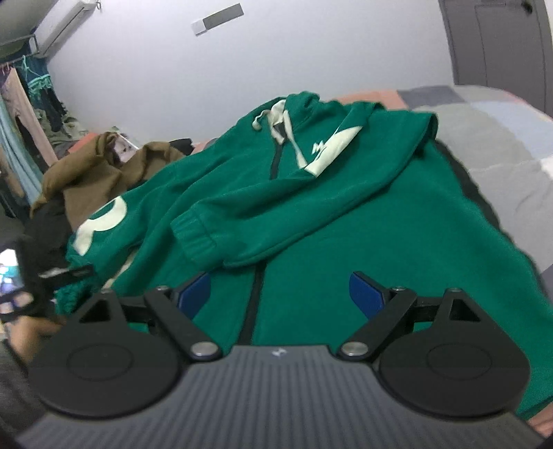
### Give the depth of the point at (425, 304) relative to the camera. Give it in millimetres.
approx. 80 millimetres

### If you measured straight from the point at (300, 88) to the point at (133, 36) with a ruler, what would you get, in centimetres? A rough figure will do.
approx. 126 centimetres

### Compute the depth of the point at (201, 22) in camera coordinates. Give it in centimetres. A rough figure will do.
approx. 124 centimetres

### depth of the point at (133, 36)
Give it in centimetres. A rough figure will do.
approx. 126 centimetres

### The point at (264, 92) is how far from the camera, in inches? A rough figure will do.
approx. 60 inches

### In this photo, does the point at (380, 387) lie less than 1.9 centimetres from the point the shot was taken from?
no

